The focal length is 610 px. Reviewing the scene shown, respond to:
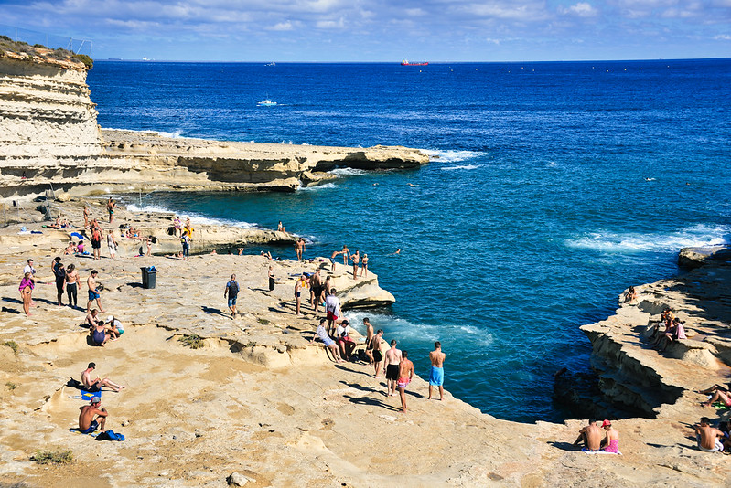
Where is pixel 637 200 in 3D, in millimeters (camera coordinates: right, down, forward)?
(23346, -3734, 52406)

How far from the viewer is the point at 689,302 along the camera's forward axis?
1147 inches

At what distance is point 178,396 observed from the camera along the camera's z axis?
16.6 meters

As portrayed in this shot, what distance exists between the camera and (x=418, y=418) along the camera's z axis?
17.1 metres

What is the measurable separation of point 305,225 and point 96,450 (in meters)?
33.3

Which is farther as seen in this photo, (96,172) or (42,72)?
(96,172)

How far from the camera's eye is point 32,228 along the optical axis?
34.3 meters

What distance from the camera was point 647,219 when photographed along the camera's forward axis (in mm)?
47531

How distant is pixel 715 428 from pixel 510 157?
57225mm

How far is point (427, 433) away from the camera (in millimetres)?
16203

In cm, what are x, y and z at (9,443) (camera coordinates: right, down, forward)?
(-759, 426, 1300)

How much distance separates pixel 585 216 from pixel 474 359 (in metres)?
26.2

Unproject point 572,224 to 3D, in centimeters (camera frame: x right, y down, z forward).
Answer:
(1577, -150, 4653)

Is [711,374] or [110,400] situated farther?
[711,374]

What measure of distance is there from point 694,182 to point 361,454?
5476cm

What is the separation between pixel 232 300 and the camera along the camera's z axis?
22219mm

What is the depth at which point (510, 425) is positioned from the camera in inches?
700

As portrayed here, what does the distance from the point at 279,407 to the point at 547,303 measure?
65.8 feet

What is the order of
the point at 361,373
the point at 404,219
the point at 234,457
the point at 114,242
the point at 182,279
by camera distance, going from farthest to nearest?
the point at 404,219 > the point at 114,242 > the point at 182,279 > the point at 361,373 > the point at 234,457

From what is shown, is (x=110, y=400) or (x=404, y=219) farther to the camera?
(x=404, y=219)

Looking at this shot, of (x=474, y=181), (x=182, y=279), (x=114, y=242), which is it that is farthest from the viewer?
(x=474, y=181)

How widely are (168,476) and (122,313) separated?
10.3m

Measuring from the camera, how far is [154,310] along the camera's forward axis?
22.1m
